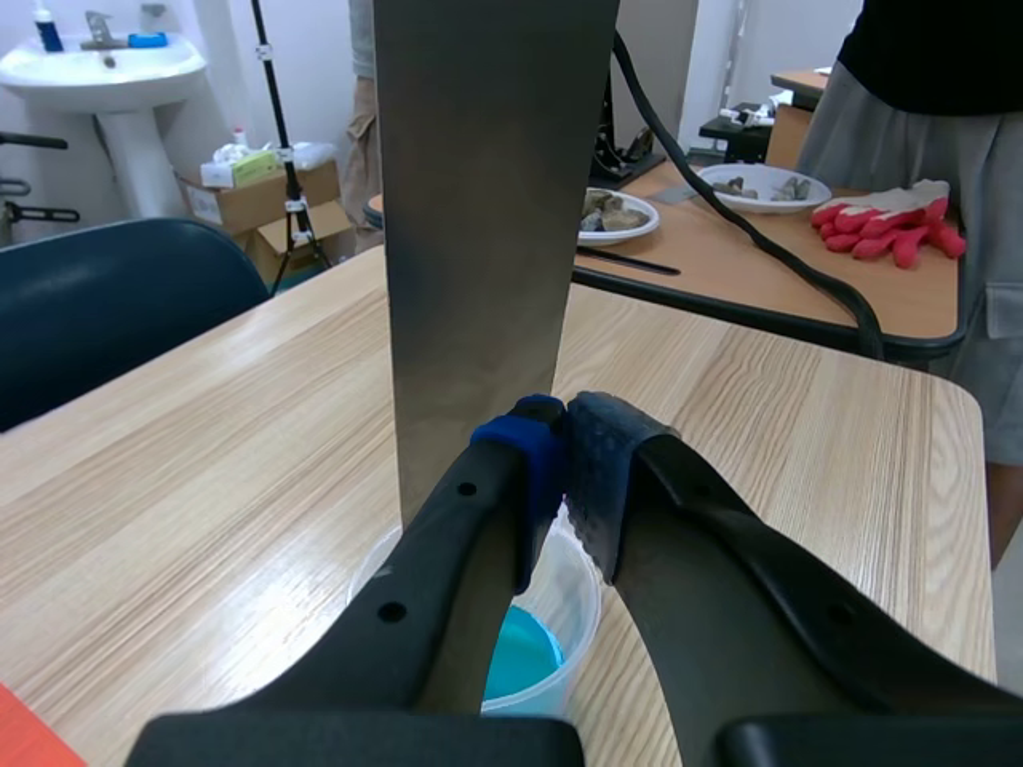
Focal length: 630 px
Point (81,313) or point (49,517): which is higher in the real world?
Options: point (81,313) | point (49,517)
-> point (81,313)
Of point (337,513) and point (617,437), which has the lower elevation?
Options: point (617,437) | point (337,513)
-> point (337,513)
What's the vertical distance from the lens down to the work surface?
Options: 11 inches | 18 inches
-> 11 inches
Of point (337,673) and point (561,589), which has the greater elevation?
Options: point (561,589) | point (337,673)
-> point (337,673)
